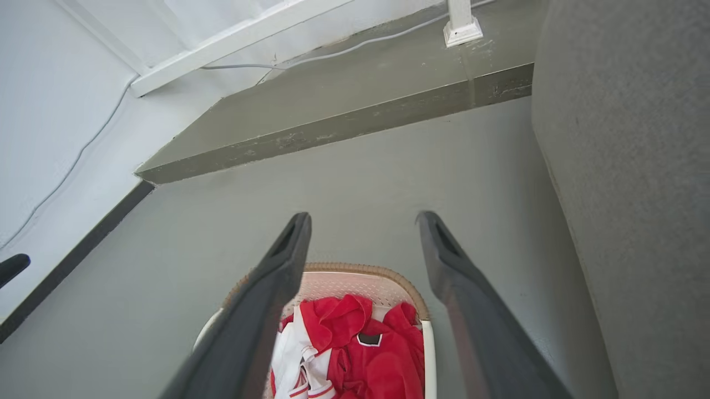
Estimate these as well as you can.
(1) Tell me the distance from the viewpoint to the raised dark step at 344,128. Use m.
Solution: 0.628
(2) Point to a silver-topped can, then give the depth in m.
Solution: not in the image
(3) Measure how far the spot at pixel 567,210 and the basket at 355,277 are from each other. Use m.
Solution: 0.250
